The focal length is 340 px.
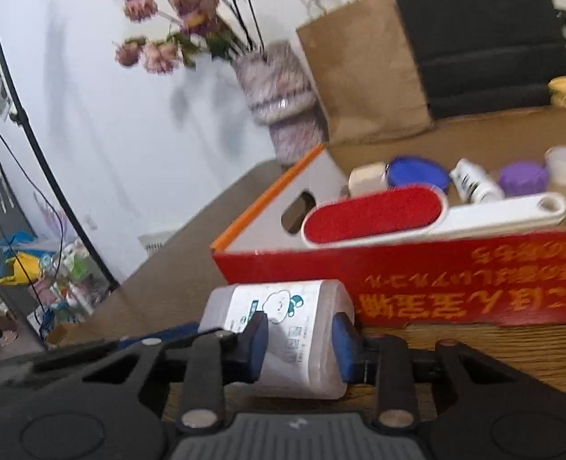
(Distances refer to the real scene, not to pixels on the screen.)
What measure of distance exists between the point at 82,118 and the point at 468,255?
1.360 meters

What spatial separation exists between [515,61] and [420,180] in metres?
0.291

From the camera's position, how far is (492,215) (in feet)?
0.719

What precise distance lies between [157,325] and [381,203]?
0.257m

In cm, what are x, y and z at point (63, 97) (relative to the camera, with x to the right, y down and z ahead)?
(-89.7, -54.2, 107.5)

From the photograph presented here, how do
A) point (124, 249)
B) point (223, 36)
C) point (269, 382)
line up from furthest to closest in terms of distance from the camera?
point (124, 249) → point (223, 36) → point (269, 382)

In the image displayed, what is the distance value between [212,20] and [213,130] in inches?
15.12

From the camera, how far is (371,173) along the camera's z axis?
1.177 feet

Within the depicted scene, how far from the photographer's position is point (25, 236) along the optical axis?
6.020 feet

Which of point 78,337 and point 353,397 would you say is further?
point 78,337

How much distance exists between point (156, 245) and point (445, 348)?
131.5 cm

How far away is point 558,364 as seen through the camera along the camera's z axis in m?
0.121

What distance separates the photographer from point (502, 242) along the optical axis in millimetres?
131

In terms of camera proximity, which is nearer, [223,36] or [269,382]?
[269,382]

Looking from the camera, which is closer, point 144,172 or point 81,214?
point 144,172

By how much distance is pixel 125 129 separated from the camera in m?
1.006

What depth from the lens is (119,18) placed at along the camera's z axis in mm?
762

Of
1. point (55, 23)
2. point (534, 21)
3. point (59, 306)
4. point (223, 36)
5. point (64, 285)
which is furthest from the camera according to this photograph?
point (59, 306)

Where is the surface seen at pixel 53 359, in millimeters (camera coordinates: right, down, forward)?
(-133, 72, 149)

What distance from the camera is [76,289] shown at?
60.62 inches

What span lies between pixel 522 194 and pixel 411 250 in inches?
7.59

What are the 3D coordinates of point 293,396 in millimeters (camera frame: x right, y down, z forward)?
(4, 78, 145)

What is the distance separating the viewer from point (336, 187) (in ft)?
1.277
